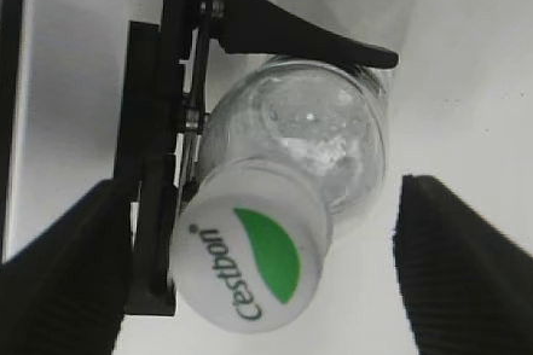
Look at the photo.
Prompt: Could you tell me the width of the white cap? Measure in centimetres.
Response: 2.8

